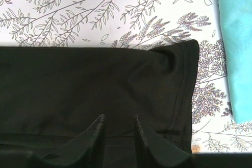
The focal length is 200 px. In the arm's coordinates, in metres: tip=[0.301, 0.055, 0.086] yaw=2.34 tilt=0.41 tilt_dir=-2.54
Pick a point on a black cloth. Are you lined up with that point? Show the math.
Black cloth: at (60, 86)
Going straight down, the gripper lands at: (115, 80)
Offset right in the image ≈ -0.059 m
Offset up in the image ≈ -0.004 m
Image right, in the arm's axes = (cos(yaw), sin(yaw)) = (cos(2.34), sin(2.34)) = (-0.696, 0.718)
Image up, in the arm's axes = (-sin(yaw), cos(yaw)) = (-0.718, -0.696)
Move = offset right · image right + offset up · image up = -0.059 · (-0.696, 0.718) + (-0.004) · (-0.718, -0.696) = (0.044, -0.040) m
New position = tip + move = (0.301, 0.055) + (0.044, -0.040) = (0.345, 0.015) m
Length of the move = √(0.044² + (-0.040)²) = 0.059 m
Lined up (within 0.02 m)? 0.059 ≥ 0.02, so no
